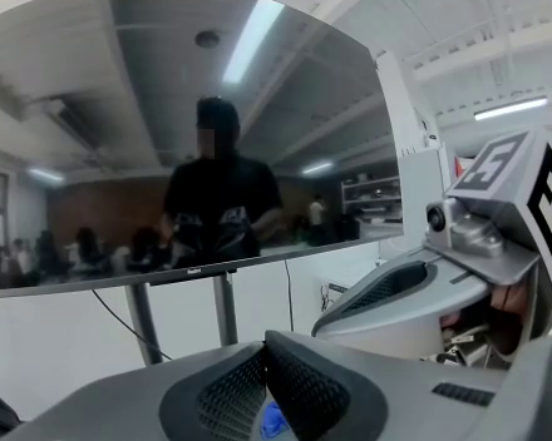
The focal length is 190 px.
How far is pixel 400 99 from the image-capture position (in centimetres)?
163.2

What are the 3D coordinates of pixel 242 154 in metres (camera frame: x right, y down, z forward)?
(-0.057, -0.116, 0.322)

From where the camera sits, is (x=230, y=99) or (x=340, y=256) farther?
(x=340, y=256)

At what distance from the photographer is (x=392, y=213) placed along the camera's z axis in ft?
1.700

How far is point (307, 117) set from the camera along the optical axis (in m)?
0.396

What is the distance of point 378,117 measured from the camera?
0.522 metres

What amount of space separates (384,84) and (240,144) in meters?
2.098

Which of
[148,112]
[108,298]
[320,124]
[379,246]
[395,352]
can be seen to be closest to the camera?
[395,352]

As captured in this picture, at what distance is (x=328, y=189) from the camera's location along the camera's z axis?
405mm

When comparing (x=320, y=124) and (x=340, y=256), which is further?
(x=340, y=256)

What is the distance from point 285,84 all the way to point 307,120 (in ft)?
0.316

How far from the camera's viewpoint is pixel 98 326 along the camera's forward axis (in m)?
0.505

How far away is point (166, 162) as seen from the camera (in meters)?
0.261

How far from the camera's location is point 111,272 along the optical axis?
209mm

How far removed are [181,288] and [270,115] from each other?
70.6 cm

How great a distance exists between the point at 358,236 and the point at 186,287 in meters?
0.674

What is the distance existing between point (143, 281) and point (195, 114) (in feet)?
0.927

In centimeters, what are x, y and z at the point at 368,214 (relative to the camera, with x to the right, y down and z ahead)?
(23.6, -1.7, 46.3)

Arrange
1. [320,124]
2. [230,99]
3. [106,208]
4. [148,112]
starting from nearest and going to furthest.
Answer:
1. [106,208]
2. [148,112]
3. [230,99]
4. [320,124]

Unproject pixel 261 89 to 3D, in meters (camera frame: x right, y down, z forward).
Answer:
(-0.026, -0.268, 0.350)

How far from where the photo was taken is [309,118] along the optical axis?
398 millimetres

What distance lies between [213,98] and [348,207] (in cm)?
35.8

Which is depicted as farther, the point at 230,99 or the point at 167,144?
the point at 230,99
